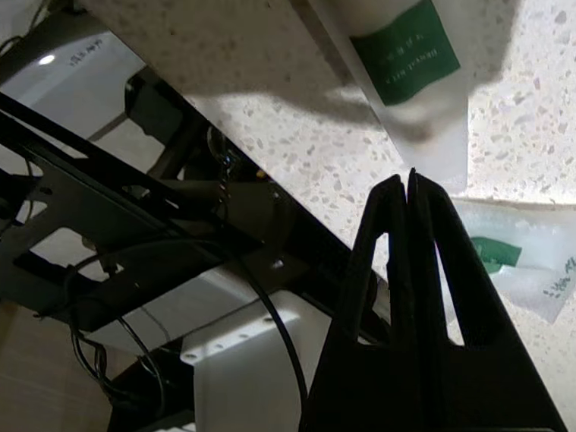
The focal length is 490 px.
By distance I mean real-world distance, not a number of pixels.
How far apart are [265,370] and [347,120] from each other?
0.978 feet

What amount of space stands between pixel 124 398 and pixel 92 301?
7.11 inches

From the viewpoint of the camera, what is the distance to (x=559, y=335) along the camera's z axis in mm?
299

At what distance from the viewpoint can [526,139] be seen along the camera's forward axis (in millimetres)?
184

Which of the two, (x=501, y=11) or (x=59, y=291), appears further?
(x=59, y=291)

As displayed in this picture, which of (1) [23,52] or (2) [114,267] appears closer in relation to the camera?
(2) [114,267]

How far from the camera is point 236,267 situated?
37.6cm

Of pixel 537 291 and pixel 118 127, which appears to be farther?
pixel 118 127

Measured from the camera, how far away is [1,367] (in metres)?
1.77

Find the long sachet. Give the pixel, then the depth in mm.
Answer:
[404,52], 148 mm

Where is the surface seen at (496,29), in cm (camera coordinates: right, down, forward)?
(6.7, -6.0, 15.2)

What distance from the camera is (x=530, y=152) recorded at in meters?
0.19

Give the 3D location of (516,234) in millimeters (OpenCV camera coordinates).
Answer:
(99, 8, 206)

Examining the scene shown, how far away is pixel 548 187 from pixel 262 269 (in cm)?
25.3

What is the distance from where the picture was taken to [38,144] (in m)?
0.29

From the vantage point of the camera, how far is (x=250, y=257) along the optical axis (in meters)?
0.40

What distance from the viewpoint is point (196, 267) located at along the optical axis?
0.36 m

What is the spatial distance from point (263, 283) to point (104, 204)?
137 mm
